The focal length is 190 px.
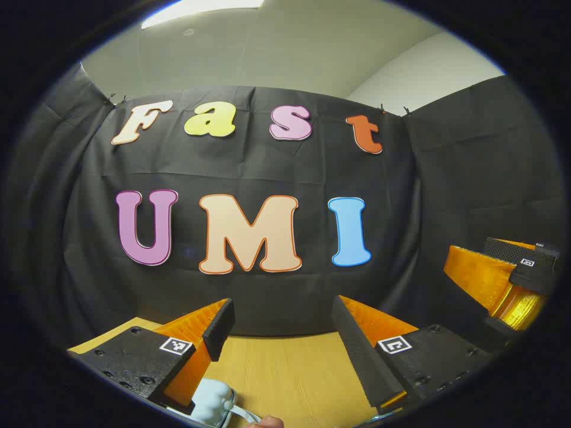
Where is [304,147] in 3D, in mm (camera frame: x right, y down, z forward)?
(76, -296, 698)

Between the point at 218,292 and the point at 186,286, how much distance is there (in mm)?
120

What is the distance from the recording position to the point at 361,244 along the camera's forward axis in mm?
655

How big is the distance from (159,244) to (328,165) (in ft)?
2.298

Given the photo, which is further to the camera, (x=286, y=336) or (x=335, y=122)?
(x=335, y=122)

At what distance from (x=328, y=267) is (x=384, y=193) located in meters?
0.417

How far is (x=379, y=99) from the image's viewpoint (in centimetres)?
131.3

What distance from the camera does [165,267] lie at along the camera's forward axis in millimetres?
549

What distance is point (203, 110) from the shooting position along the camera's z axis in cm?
66.0

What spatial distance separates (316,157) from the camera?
2.286 ft

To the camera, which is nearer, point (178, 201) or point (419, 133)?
point (178, 201)

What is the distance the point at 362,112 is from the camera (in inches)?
31.61

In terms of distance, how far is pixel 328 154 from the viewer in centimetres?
70.9

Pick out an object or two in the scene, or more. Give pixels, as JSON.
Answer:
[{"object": "wooden table", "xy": [291, 368]}]

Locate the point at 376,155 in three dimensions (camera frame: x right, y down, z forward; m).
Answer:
(0.411, -0.301, 0.752)

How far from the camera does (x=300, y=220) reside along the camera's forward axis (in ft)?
2.091

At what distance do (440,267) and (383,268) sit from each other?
10.54 inches
